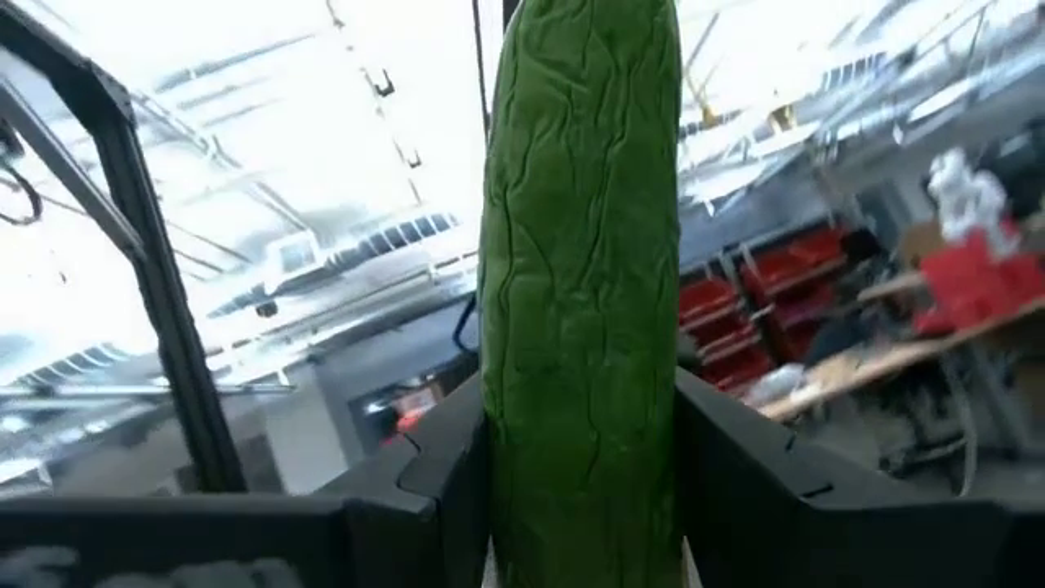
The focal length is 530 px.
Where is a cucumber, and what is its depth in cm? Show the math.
Position in the image: (580, 278)
Edge pixels: (477, 294), (676, 293)
Span in pixels = sqrt((676 - 477)^2 + (294 - 293)^2) = 199 px
Actual span ≈ 3.1 cm
Depth = focal length * actual span / span in pixels = 530 * 3.1 / 199 = 8.3 cm
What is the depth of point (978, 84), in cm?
403.2
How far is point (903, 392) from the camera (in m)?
2.940
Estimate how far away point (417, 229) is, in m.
4.323
